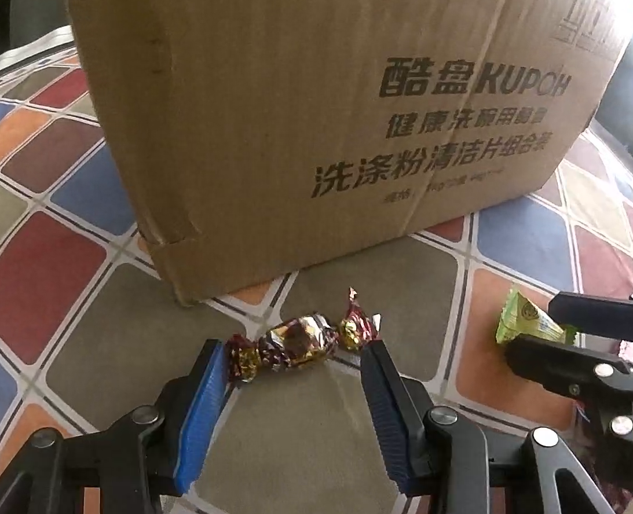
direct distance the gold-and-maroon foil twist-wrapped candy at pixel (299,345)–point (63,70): 0.369 meters
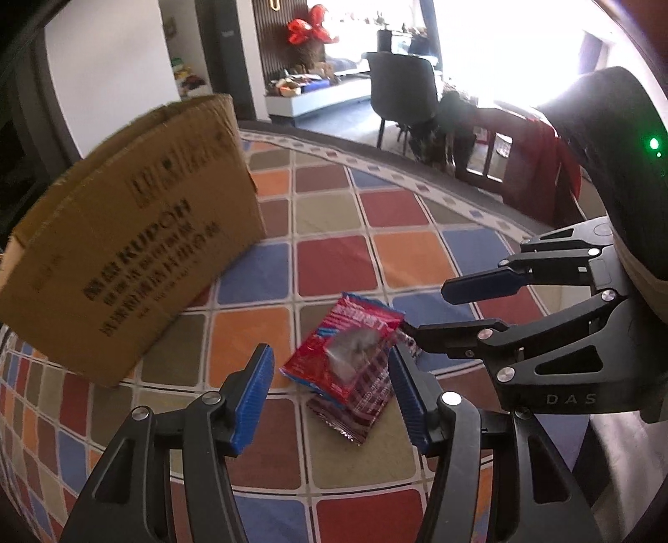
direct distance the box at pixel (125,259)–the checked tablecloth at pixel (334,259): 0.179 meters
